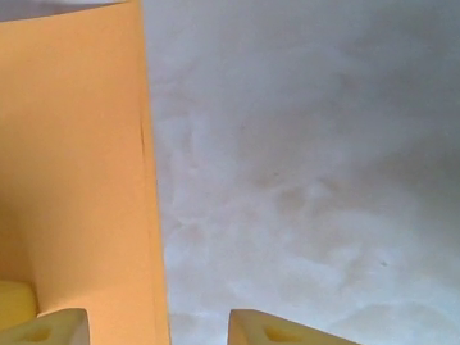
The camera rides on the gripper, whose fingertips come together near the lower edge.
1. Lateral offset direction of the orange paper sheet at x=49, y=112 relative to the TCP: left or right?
Left.
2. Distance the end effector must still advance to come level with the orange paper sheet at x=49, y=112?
10.2 centimetres.
